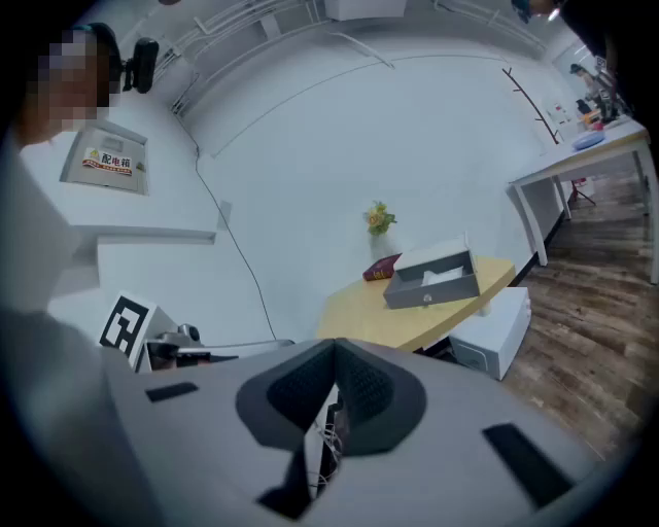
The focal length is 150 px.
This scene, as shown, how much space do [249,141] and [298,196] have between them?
0.609 metres

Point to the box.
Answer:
[432,280]

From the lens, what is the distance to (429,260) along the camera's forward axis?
40.1 cm

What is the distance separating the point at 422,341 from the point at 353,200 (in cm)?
76.5

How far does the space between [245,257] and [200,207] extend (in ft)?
1.410

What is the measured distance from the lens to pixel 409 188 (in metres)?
0.795

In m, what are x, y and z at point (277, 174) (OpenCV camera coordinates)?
(-0.341, -0.551, 0.869)

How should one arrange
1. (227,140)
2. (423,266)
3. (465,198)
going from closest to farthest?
(423,266) < (465,198) < (227,140)

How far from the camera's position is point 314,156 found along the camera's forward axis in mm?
835

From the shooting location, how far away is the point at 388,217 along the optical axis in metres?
0.696

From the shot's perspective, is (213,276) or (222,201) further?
(222,201)

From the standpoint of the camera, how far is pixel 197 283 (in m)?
0.664

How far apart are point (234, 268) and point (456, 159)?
1.620 m

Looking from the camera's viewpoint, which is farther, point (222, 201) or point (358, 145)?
point (222, 201)

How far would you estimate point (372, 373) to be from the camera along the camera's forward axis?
2.70 inches

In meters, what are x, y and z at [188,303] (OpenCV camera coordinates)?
(-0.700, 0.200, 0.589)

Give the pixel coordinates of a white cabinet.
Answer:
[493, 330]

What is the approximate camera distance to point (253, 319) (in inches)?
36.33

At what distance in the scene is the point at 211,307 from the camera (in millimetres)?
696
